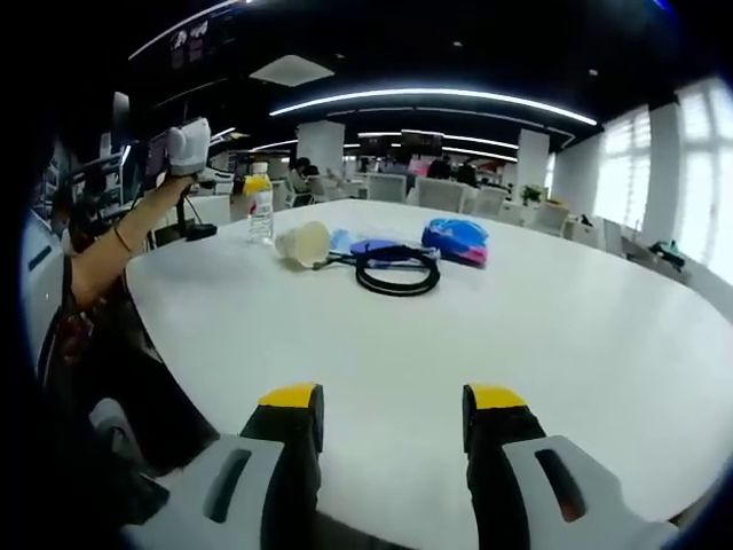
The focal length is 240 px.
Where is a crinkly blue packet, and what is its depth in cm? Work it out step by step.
Pixel: (456, 241)
Opposite edges: (422, 231), (487, 247)
Size in pixels = sqrt((487 - 422)**2 + (247 - 231)**2) = 67 px
Physical size ~ 13.1 cm
Depth = focal length * physical size / size in pixels = 240 * 13.1 / 67 = 46.9 cm
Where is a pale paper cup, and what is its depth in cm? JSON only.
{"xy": [302, 244], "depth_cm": 36.8}
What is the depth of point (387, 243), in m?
0.46
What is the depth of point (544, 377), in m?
0.19
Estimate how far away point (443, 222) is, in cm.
49.2
